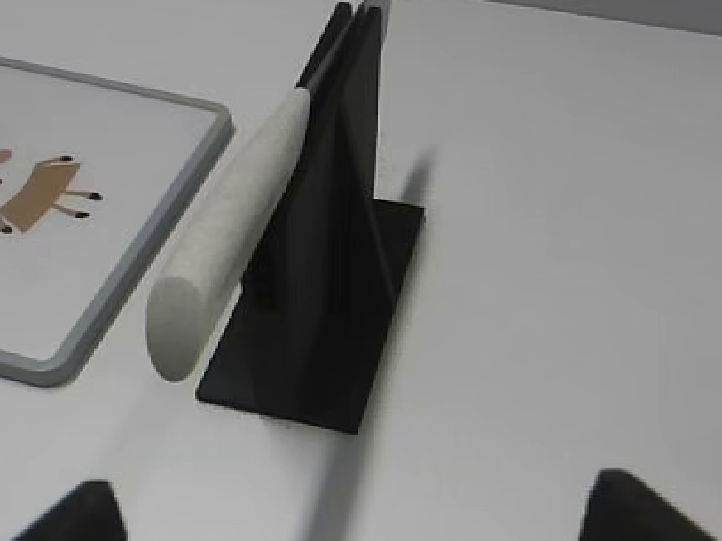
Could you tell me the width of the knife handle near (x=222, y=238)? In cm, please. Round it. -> It's about 2 centimeters across.
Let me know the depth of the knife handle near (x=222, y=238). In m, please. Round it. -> Depth: 0.27 meters.
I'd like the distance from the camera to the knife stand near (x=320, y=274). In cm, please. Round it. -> 39 centimeters.
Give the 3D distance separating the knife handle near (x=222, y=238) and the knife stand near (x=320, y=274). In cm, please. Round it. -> Looks like 12 centimeters.
